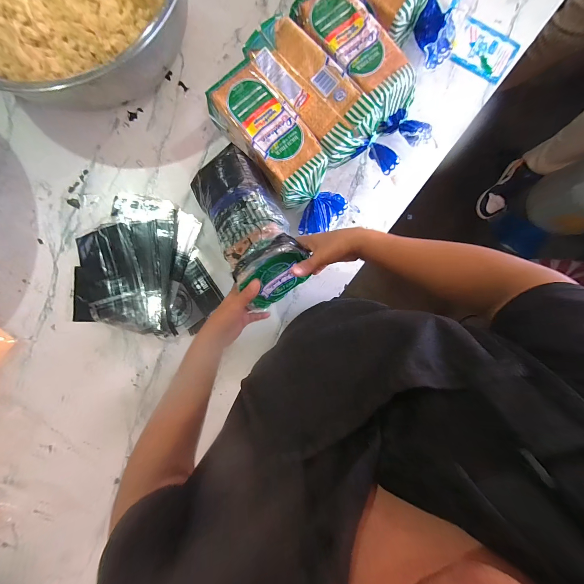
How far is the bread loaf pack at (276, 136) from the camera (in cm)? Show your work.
Opposite edges: (223, 77), (334, 222)
Actual span ≈ 39.0 cm
Apparent span = √((334 - 223)² + (222 - 77)²) = 183 px
Focal length ≈ 250 px
Distance = focal length · actual span / apparent span = 250 · 39.0 / 183 = 53.3 cm
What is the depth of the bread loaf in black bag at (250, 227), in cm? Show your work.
Opposite edges: (208, 162), (288, 293)
Actual span ≈ 28.8 cm
Apparent span = √((288 - 208)² + (293 - 162)²) = 153 px
Distance = focal length · actual span / apparent span = 250 · 28.8 / 153 = 47.1 cm
